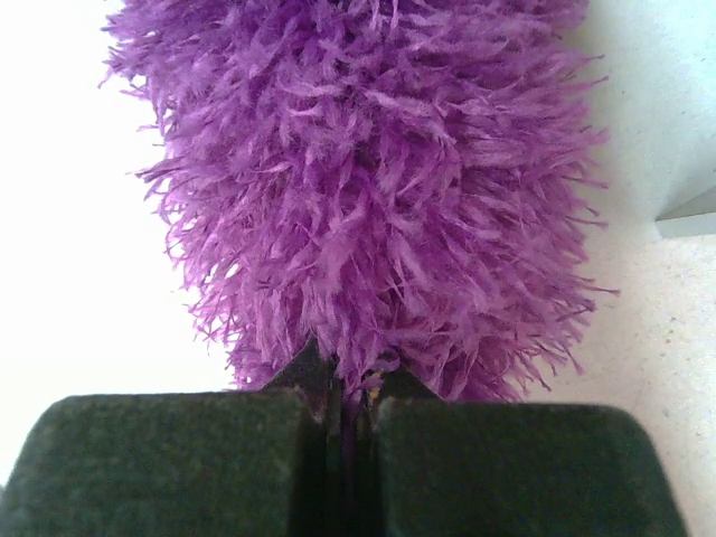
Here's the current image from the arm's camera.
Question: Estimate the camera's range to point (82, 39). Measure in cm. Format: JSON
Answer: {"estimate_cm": 21.1}

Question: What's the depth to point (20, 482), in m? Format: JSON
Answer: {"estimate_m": 0.030}

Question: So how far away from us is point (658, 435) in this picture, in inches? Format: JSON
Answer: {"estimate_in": 8.8}

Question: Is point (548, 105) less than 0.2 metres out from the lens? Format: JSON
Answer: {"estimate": true}

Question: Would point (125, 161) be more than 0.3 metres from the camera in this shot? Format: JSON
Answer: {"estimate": false}

